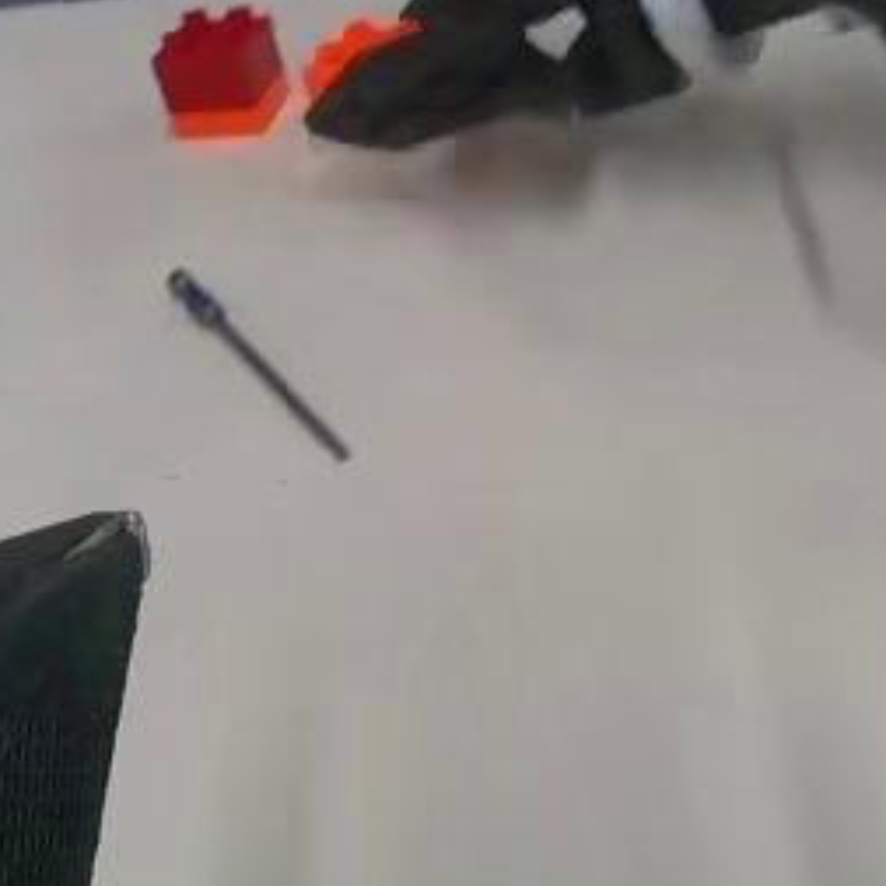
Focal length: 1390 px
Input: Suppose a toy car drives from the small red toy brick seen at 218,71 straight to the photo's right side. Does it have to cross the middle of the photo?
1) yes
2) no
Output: 1)
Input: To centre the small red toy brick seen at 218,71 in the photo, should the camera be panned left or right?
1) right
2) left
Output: 2)
